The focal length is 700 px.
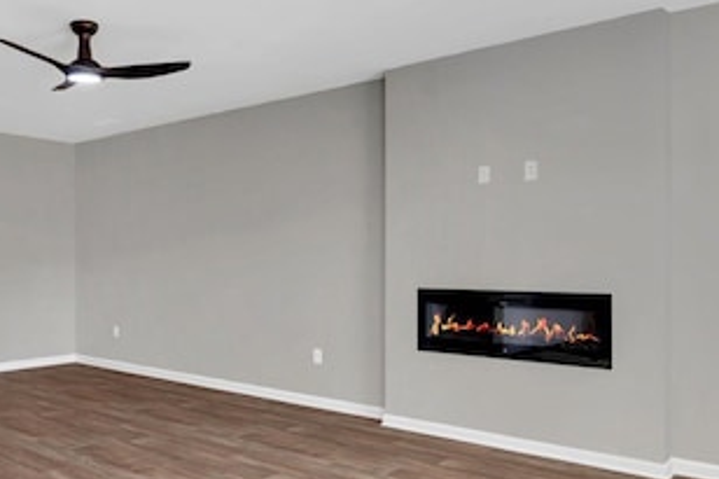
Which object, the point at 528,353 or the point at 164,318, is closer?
the point at 528,353

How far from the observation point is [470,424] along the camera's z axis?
4998 millimetres

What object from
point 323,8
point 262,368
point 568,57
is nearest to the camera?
point 323,8

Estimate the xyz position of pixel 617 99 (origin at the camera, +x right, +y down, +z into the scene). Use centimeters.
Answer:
(145, -82, 456)

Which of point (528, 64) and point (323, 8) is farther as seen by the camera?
point (528, 64)

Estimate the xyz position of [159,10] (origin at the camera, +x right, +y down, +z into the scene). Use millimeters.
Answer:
(-1130, -1293, 3823)

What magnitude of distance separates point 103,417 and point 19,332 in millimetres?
2655

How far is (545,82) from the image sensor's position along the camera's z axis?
4780 millimetres

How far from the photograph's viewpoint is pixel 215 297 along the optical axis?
6.58 m

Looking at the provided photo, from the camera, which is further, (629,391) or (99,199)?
(99,199)

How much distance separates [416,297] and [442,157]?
1009mm

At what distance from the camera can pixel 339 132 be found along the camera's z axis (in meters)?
5.91

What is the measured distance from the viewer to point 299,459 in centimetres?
439

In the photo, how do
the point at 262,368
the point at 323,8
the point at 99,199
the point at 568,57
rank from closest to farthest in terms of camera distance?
the point at 323,8, the point at 568,57, the point at 262,368, the point at 99,199

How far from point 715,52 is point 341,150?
2560mm

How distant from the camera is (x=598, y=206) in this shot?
4.60m

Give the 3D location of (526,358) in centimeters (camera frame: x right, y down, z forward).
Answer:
(101, 77, 480)

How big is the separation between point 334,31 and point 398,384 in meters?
2.56

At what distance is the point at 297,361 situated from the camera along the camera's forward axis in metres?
6.06

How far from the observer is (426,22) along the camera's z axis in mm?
4350

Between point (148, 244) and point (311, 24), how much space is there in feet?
12.2

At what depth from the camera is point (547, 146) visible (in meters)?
4.77

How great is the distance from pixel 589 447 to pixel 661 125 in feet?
6.33
